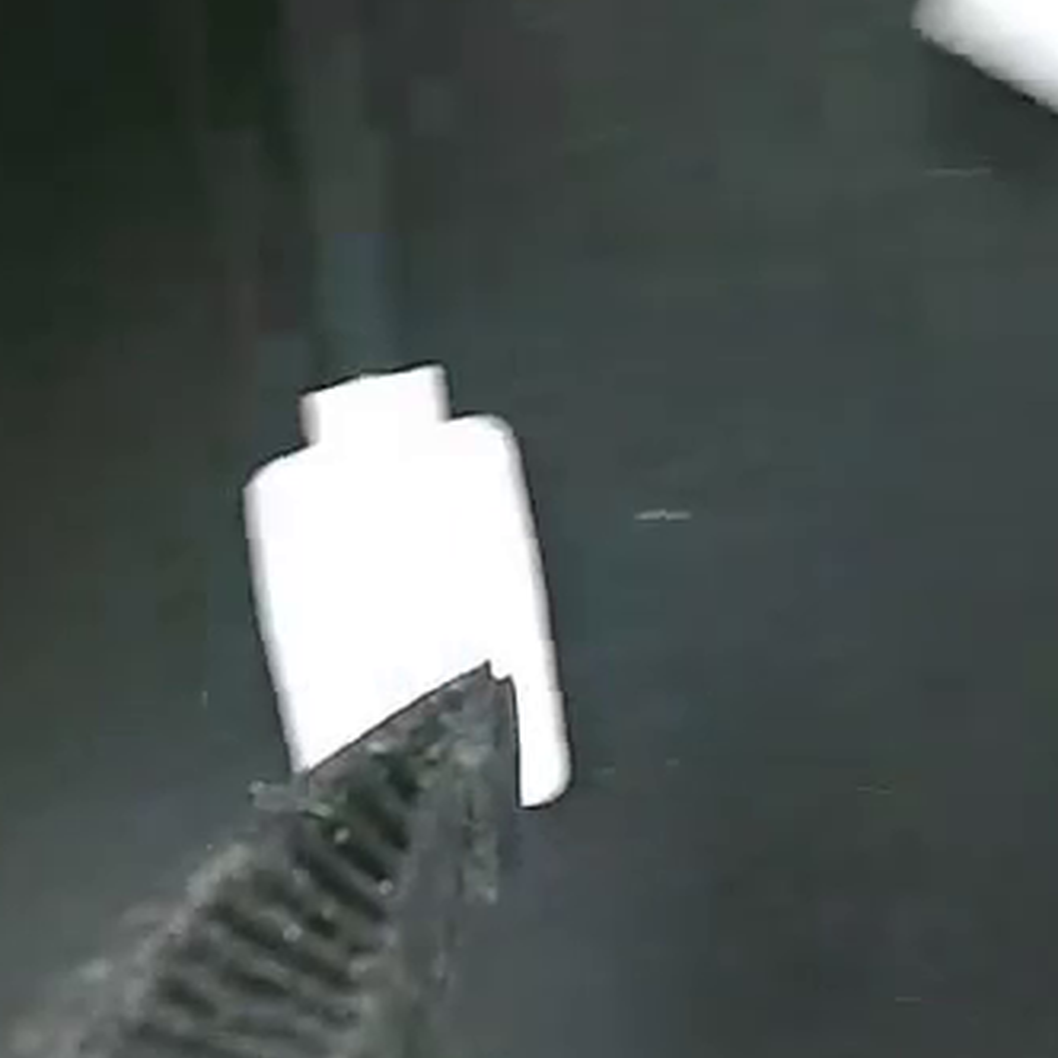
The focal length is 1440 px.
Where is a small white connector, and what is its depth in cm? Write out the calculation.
Position in the image: (399, 587)
Edges: (258, 623), (544, 575)
Span in pixels = sqrt((544 - 258)^2 + (623 - 575)^2) = 290 px
True span: about 3.9 cm
Depth = focal length * true span / span in pixels = 1440 * 3.9 / 290 = 19.4 cm
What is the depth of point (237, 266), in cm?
18.7
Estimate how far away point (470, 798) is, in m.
0.117
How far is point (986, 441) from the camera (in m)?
0.212
